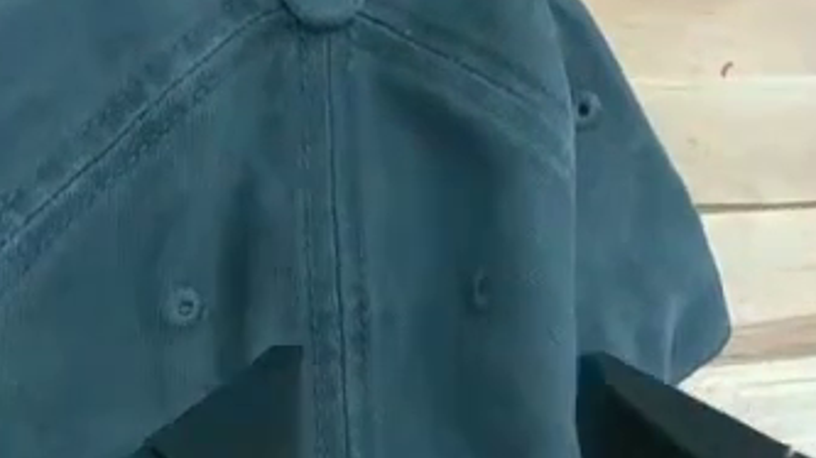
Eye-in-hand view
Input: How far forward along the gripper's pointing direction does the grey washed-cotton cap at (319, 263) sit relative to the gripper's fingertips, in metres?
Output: 0.054 metres from the fingertips.
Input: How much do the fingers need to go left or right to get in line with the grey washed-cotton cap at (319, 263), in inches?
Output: Roughly 0.9 inches to the left for the grey washed-cotton cap at (319, 263).
